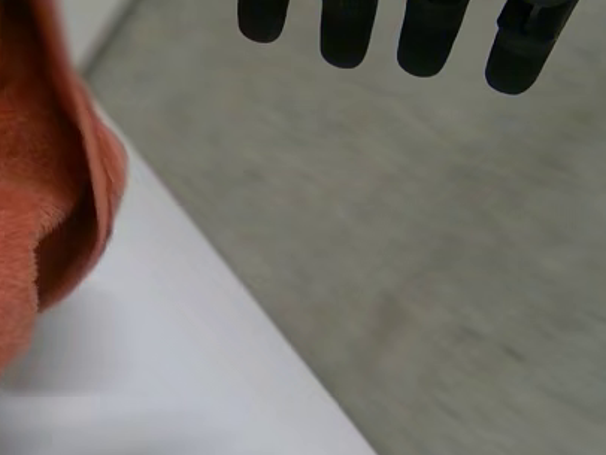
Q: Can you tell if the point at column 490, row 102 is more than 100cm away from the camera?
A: no
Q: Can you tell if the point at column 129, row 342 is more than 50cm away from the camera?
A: no
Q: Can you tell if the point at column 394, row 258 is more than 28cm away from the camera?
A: yes
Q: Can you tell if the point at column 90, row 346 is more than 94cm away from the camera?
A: no
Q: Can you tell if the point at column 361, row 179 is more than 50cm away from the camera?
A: yes
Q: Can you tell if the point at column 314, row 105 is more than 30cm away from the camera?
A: yes
